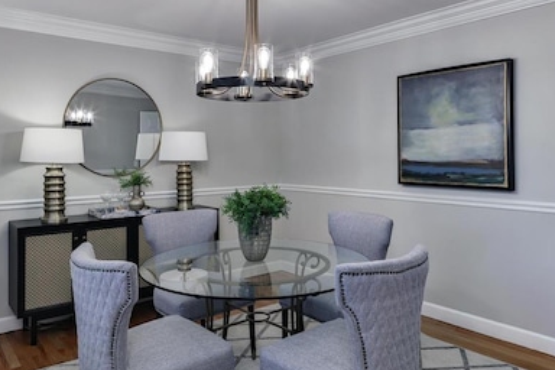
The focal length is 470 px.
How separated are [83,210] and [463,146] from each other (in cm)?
305

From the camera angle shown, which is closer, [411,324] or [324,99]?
[411,324]

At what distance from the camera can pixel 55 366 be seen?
2912 millimetres

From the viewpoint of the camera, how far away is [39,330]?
11.6 feet

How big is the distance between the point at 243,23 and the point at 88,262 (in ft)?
8.98

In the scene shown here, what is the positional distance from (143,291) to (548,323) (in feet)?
9.88

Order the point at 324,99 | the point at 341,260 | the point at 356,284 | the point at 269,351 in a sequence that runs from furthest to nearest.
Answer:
the point at 324,99 → the point at 341,260 → the point at 269,351 → the point at 356,284

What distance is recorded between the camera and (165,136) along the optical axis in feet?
13.7

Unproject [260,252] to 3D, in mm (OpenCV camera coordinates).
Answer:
(-94, 387, 2642)

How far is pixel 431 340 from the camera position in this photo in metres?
3.28

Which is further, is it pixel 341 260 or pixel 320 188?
pixel 320 188

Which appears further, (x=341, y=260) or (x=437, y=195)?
(x=437, y=195)

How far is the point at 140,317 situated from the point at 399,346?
8.62ft

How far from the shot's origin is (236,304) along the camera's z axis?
3.82 meters

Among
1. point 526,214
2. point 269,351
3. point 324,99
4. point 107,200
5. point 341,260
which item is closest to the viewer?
point 269,351

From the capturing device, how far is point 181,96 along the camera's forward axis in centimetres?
449

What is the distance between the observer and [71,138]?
342 cm

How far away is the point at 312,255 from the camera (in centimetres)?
274

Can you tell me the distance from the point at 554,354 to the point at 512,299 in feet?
1.40

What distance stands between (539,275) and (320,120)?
2443mm

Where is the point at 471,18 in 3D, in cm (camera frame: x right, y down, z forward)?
(140, -119, 347)

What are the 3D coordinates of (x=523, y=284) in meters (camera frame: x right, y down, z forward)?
(1.71, 0.69, 3.18)

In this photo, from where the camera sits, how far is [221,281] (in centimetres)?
222
